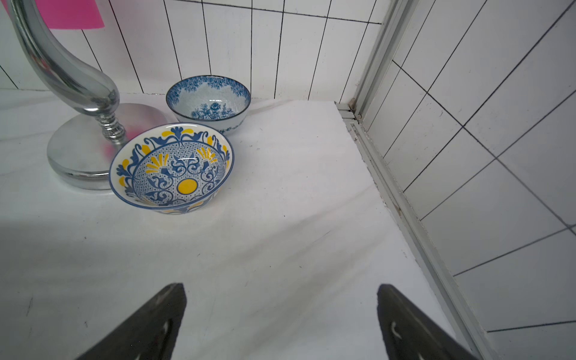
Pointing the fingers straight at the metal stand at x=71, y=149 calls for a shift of 265 millimetres to the left and 8 millimetres up.
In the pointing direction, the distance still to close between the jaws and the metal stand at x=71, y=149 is 176 millimetres.
